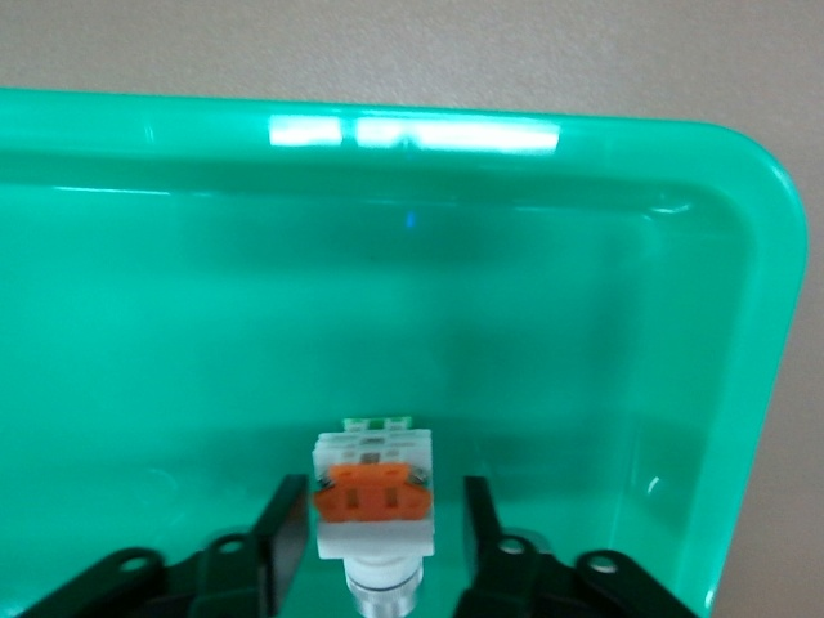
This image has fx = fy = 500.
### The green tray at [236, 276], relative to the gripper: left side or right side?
Left.

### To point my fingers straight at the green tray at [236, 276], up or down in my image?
Up.

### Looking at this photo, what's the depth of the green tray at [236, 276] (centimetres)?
16.3 cm.

